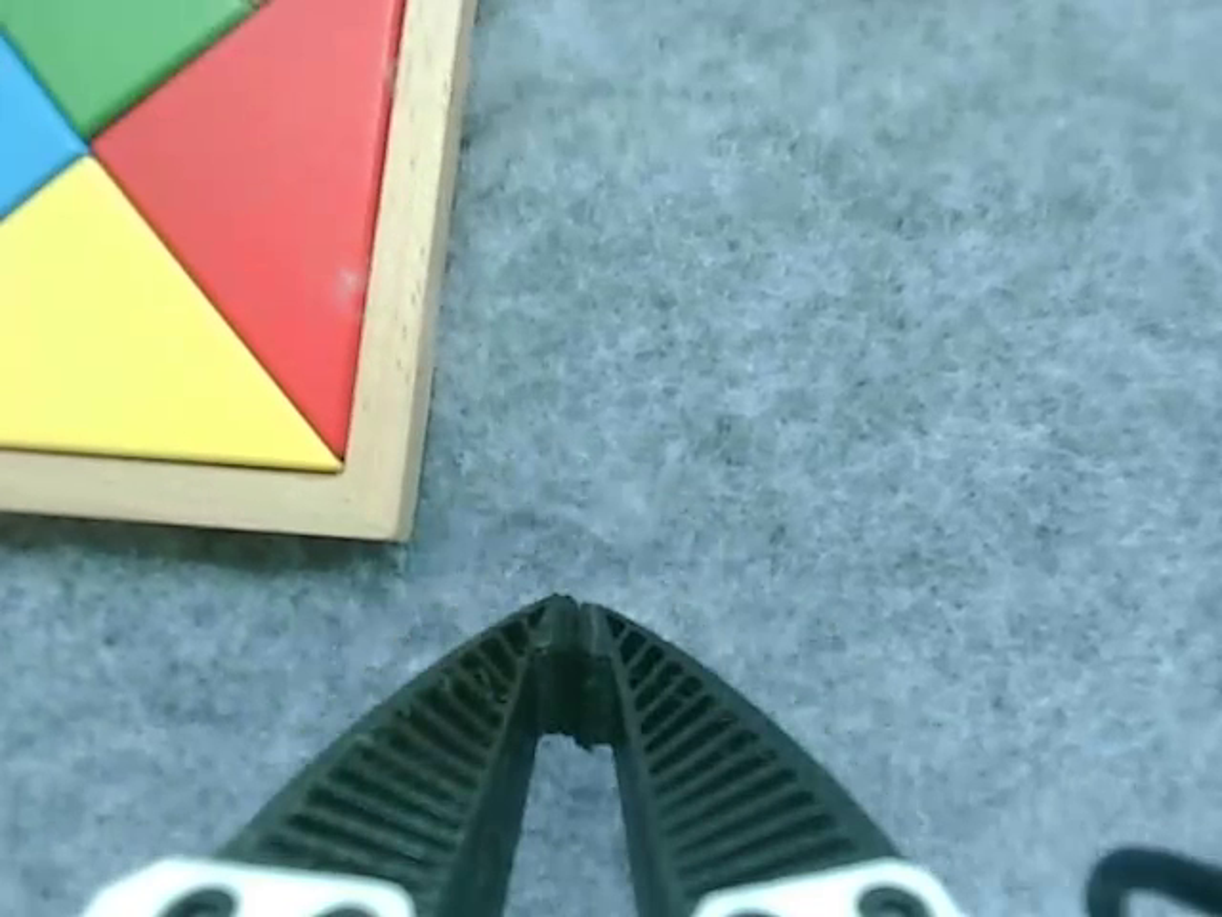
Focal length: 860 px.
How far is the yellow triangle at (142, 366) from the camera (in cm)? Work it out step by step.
Actual size ~ 3.4 cm
Opposite edges: (38, 450), (212, 310)
Size in pixels = sqrt((212 - 38)**2 + (450 - 310)**2) = 223 px
Distance from the camera = focal length * actual size / size in pixels = 860 * 3.4 / 223 = 13.1 cm
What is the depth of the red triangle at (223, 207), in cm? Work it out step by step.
Actual size ~ 3.9 cm
Opposite edges: (130, 196), (372, 227)
Size in pixels = sqrt((372 - 130)**2 + (227 - 196)**2) = 244 px
Distance from the camera = focal length * actual size / size in pixels = 860 * 3.9 / 244 = 13.7 cm
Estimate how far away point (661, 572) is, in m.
0.135
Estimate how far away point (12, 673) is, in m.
0.136
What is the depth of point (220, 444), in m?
0.132
